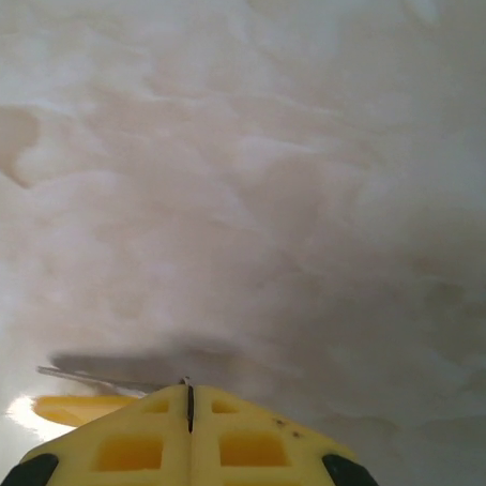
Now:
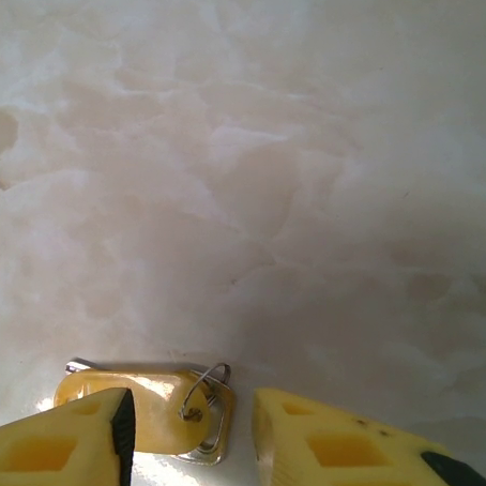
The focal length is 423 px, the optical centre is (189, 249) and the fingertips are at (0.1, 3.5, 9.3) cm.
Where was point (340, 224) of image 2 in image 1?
[364, 234]
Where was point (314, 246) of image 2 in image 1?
[338, 255]
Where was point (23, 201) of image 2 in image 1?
[46, 201]
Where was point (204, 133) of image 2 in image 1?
[233, 142]
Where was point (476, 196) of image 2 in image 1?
out of view
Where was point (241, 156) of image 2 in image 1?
[269, 166]
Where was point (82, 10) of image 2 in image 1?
[109, 13]
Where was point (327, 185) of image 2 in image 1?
[351, 197]
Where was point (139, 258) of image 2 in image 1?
[169, 262]
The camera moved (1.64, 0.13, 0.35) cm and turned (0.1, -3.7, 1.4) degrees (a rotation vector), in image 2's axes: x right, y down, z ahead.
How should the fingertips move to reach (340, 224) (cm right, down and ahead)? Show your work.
Same point in image 1: (364, 234)
Lens distortion: small
Without the rotation = (364, 234) rotated by (-0.1, 3.7, -1.4) degrees = (396, 230)
Parallax in x = 396 - 340 = 56 px
Pixels from centre = 396 - 189 = 207 px
Depth = (focal length * move right - pixels from centre * move ahead) / parallax = (423 * 1.64 - 207 * 0.35) / 56 = (693.72 - 72.45) / 56 = 621.27 / 56 = 11.1 cm
Right of the camera = (x - centre x) * depth / focal length = (340 - 189) * 11.1 / 423 = 4.0 cm
Down from the camera = (y - centre y) * depth / focal length = (224 - 249) * 11.1 / 423 = -0.7 cm
Offset = (right, down, depth) - fingertips = (4.0, -0.7, 11.1) - (0.1, 3.5, 9.3) = (3.9, -4.2, 1.8) cm
Between the fingers? no
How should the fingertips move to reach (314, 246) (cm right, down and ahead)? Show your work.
Same point in image 1: (338, 255)
Lens distortion: small
Without the rotation = (338, 255) rotated by (-0.1, 3.7, -1.4) degrees = (370, 252)
Parallax in x = 370 - 314 = 56 px
Pixels from centre = 370 - 189 = 181 px
Depth = (focal length * move right - pixels from centre * move ahead) / parallax = (423 * 1.64 - 181 * 0.35) / 56 = (693.72 - 63.35) / 56 = 630.37 / 56 = 11.3 cm
Right of the camera = (x - centre x) * depth / focal length = (314 - 189) * 11.3 / 423 = 3.3 cm
Down from the camera = (y - centre y) * depth / focal length = (246 - 249) * 11.3 / 423 = -0.1 cm
Offset = (right, down, depth) - fingertips = (3.3, -0.1, 11.3) - (0.1, 3.5, 9.3) = (3.2, -3.6, 2.0) cm
Between the fingers? no
